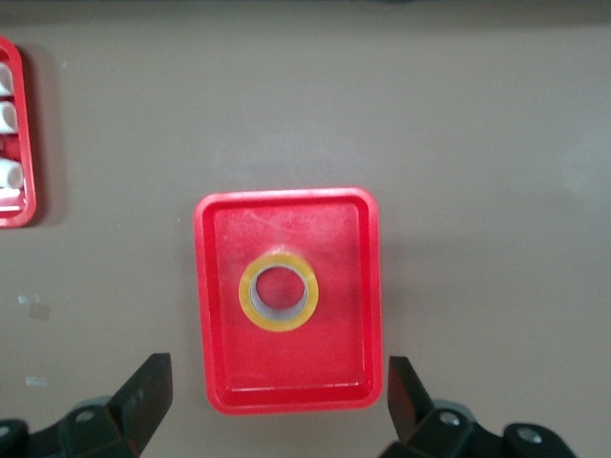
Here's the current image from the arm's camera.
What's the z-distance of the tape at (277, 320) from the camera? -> 20.7 in
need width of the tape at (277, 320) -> 4.4 in
